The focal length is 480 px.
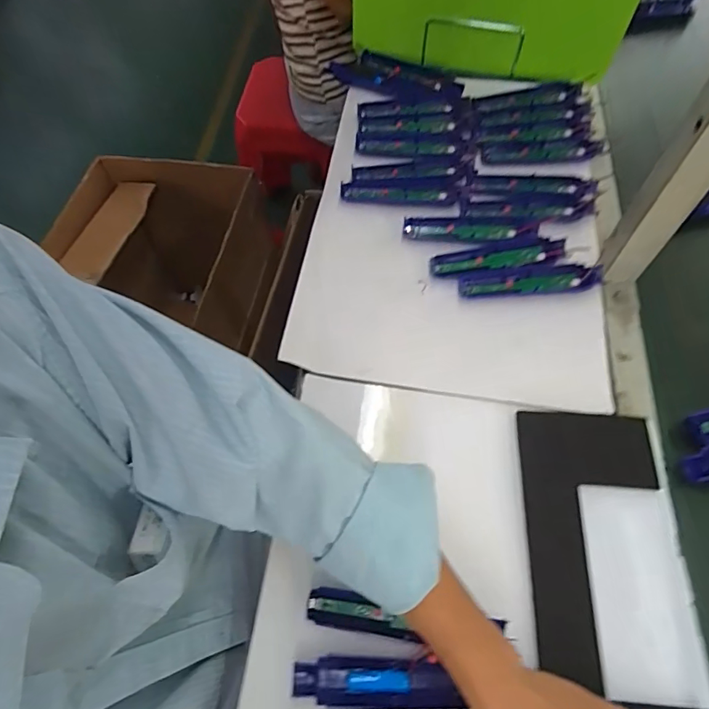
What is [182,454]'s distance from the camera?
11.24 inches

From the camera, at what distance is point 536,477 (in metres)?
0.670

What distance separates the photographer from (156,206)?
3.765 ft

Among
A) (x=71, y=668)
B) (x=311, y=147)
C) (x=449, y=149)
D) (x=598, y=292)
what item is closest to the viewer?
(x=71, y=668)

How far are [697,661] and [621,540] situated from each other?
107mm

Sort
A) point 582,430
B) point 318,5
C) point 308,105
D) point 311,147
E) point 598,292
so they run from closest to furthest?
point 598,292 → point 582,430 → point 318,5 → point 308,105 → point 311,147

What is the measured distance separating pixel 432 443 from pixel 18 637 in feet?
1.351

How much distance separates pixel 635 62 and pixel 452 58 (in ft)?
1.239

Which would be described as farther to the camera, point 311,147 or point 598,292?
point 311,147

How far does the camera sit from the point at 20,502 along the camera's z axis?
22.5cm

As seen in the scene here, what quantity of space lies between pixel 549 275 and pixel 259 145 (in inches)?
35.55

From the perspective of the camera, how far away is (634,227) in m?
0.536

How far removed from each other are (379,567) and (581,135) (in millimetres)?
682

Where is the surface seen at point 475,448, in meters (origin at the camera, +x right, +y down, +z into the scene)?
(0.132, 0.104, 0.526)

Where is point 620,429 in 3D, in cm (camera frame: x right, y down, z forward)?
(33.7, 9.6, 61.7)

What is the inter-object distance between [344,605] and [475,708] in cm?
13.6

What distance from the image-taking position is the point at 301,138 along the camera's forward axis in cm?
118.7

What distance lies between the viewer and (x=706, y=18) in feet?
3.022

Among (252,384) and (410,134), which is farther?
(410,134)

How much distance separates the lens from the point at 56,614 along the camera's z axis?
23.7 centimetres

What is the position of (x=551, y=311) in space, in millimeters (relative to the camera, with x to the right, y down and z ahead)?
(233, -50, 580)

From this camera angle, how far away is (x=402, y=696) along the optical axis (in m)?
0.389
